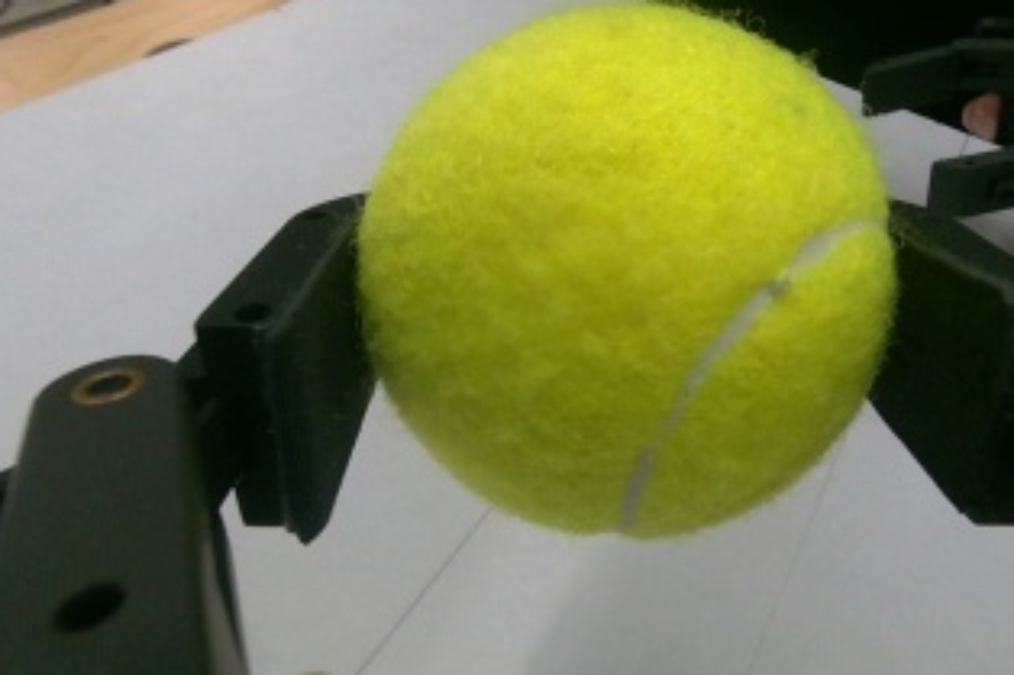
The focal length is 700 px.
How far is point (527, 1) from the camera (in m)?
0.488
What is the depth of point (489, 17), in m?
0.461
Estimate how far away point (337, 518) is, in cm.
21.8
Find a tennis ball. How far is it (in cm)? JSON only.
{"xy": [628, 263], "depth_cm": 5.8}
